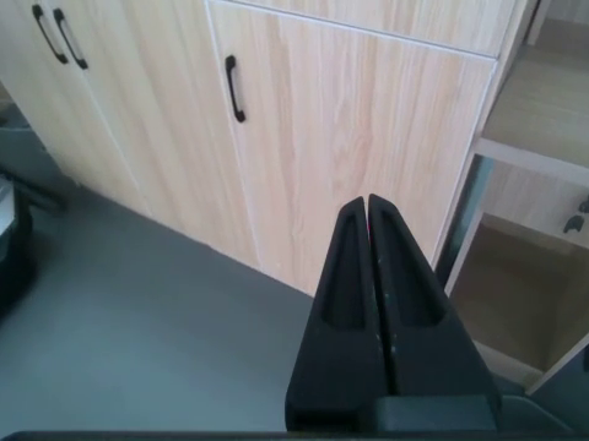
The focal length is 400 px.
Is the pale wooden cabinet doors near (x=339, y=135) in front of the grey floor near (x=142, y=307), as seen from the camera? Yes
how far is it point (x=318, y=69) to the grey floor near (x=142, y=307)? ~81.8 centimetres
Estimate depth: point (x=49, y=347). ~104.5 centimetres
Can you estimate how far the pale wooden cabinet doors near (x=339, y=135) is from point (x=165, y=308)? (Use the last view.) ~72.1 centimetres
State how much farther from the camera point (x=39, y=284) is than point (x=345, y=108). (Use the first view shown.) ~57.3 centimetres
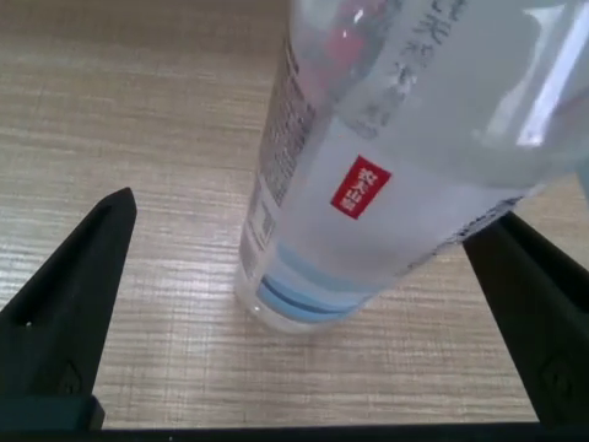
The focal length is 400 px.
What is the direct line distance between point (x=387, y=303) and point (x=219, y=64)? ~18.4 centimetres
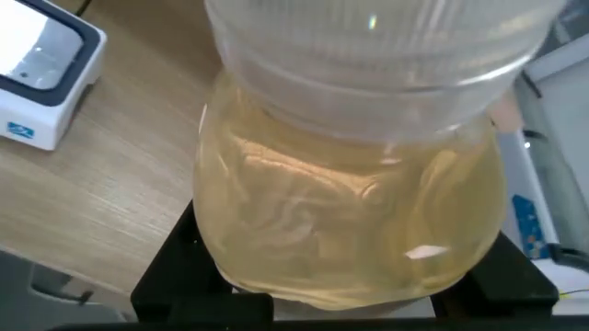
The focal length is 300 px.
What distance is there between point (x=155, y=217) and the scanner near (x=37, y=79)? ~17.2 centimetres
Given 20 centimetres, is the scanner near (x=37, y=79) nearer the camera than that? No
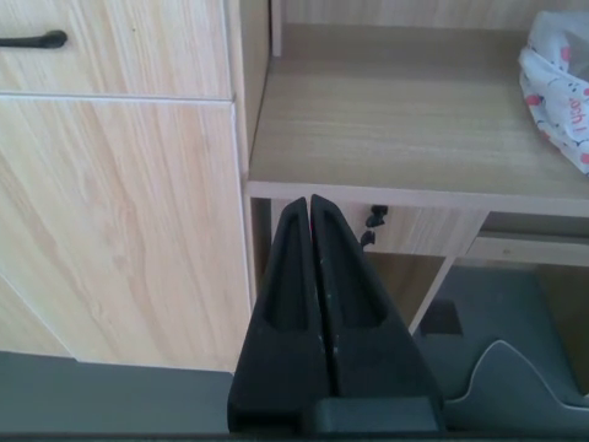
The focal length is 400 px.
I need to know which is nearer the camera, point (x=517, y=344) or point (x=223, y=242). Point (x=223, y=242)
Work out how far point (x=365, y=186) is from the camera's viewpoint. ~48.2 centimetres
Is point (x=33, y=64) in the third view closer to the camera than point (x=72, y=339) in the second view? No
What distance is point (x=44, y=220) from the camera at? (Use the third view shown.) ~28.5 centimetres
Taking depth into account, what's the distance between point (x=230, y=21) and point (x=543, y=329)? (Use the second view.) ~27.0 centimetres
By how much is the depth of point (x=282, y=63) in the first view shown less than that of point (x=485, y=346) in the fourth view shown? 43.2 centimetres
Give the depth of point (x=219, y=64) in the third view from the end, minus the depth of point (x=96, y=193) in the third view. -5.2 centimetres
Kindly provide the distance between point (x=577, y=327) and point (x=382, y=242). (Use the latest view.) ~73.5 centimetres
